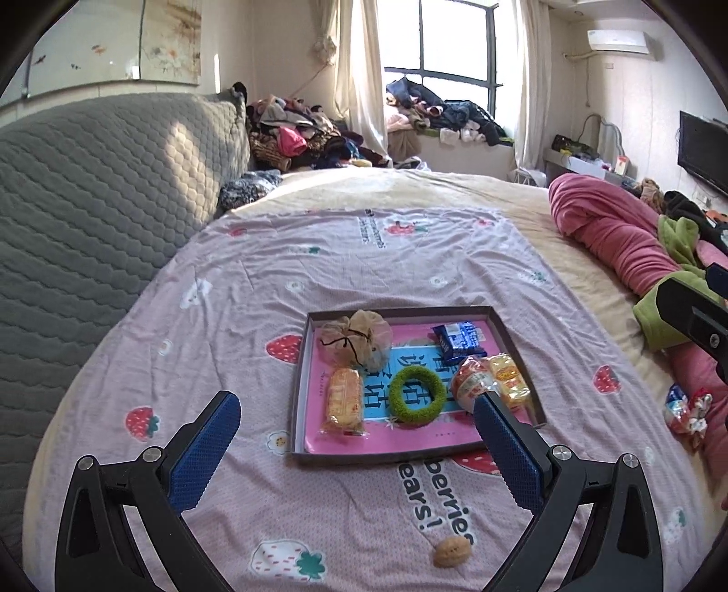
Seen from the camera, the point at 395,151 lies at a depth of 224.1 centimeters.
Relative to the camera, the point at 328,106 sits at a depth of 191.8 centimeters.
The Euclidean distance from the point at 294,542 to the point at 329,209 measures 84.2 centimeters.
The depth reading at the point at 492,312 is 42.7 centimeters.
